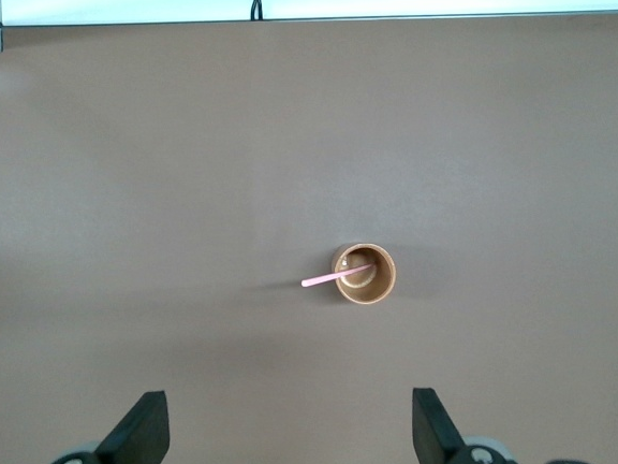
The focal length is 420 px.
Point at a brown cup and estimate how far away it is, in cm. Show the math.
Position in the image: (366, 287)
Edge pixels: (359, 244), (369, 303)
Span in the image = √((369 − 359)² + (303 − 244)²) = 60 px
Actual span ≈ 9.2 cm
Depth = focal length × actual span ÷ span in the image = 420 × 9.2 ÷ 60 = 64.4 cm
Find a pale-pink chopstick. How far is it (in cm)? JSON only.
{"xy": [317, 280], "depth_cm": 63.8}
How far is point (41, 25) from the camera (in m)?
0.667
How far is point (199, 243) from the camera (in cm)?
67.5
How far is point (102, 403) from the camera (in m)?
0.686
